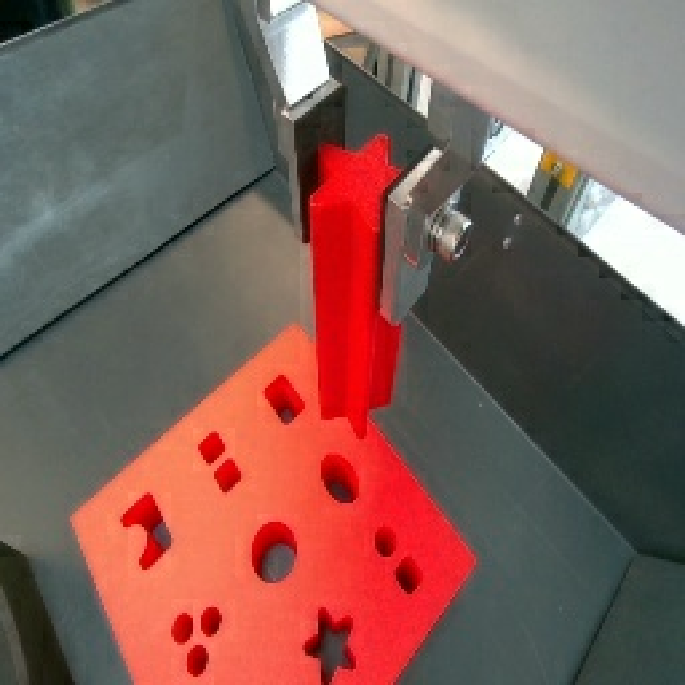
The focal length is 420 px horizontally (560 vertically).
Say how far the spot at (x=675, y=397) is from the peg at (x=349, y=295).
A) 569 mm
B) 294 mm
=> B) 294 mm
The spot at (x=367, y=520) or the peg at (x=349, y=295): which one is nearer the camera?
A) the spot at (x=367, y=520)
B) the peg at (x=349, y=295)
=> B) the peg at (x=349, y=295)
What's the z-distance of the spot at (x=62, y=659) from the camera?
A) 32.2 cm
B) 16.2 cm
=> A) 32.2 cm
